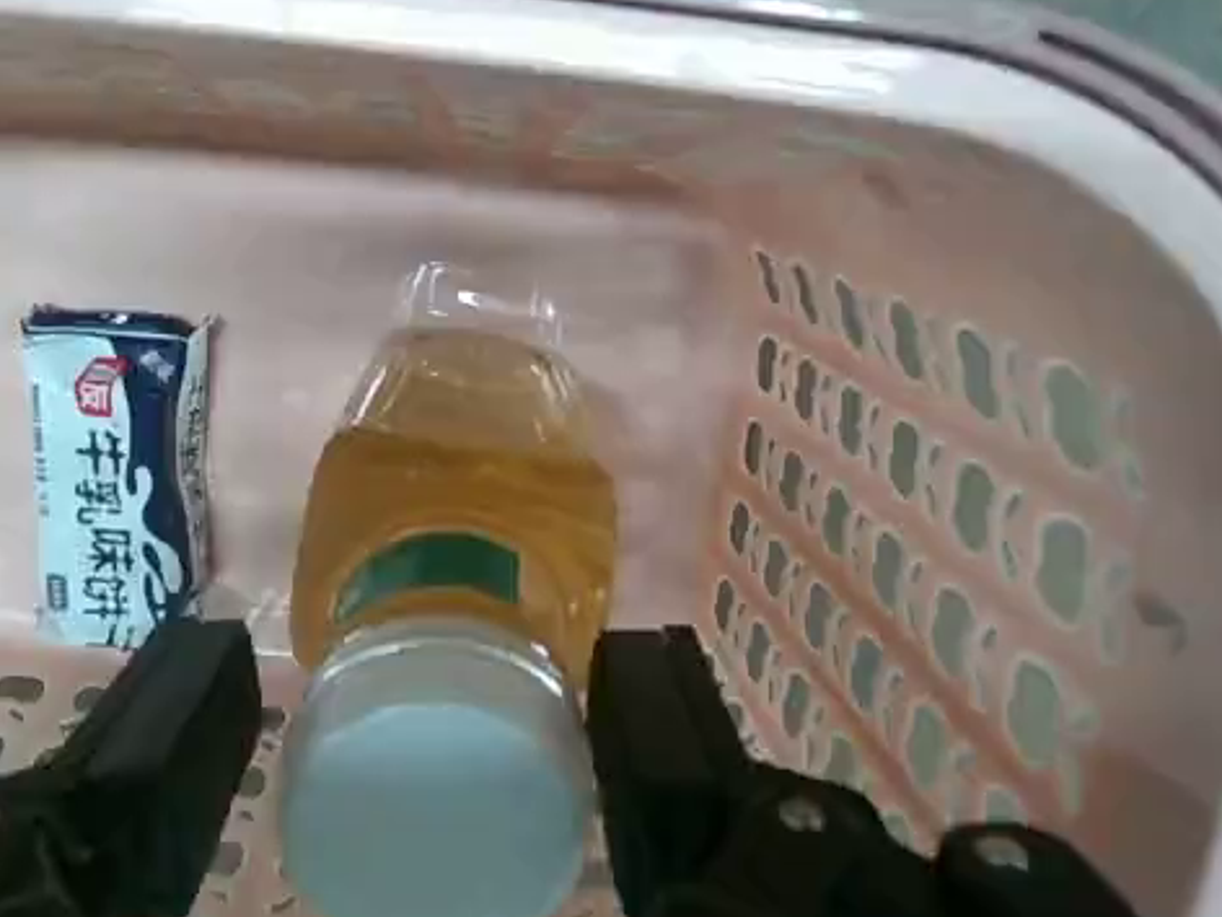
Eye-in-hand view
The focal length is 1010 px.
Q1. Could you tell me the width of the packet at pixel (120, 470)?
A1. Probably around 4.2 centimeters.

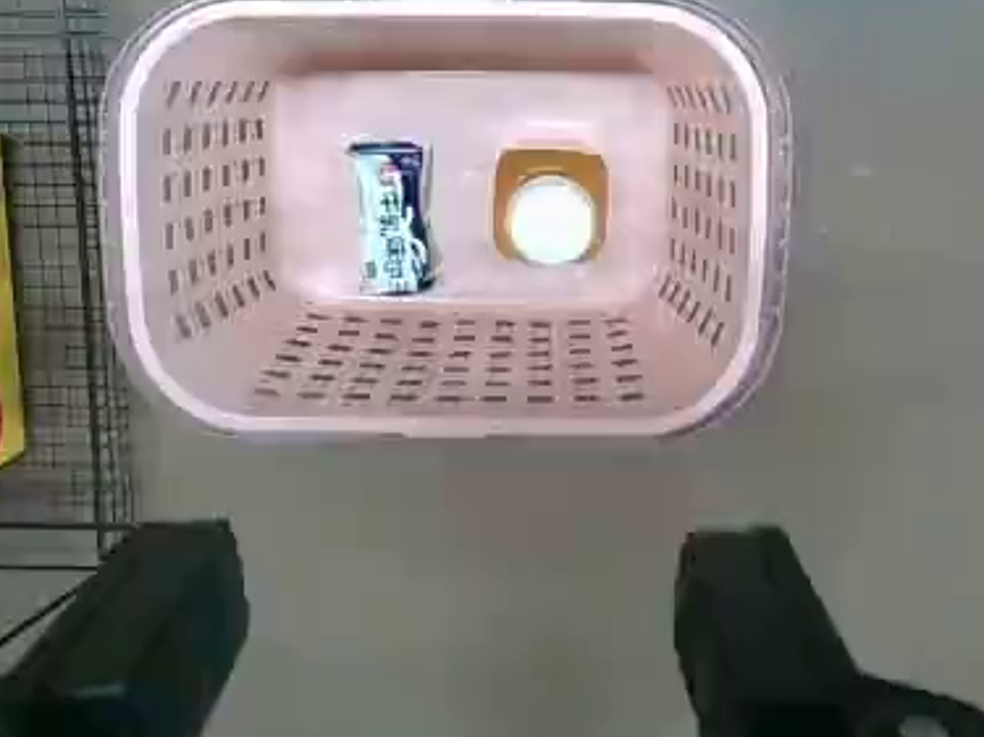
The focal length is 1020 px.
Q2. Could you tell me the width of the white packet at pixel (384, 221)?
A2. Probably around 3.7 centimeters.

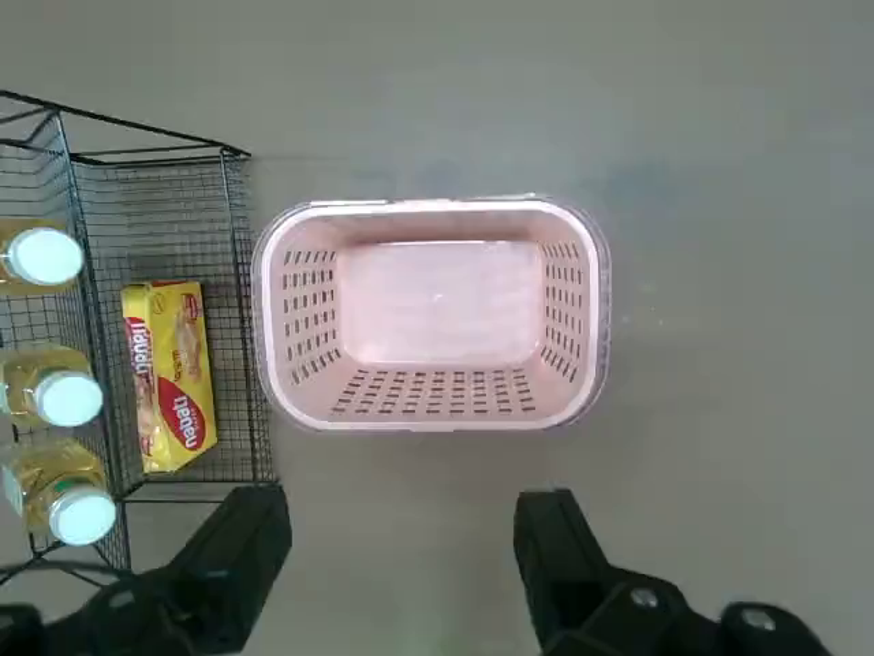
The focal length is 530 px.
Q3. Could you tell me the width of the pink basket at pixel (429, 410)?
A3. Probably around 19.8 centimeters.

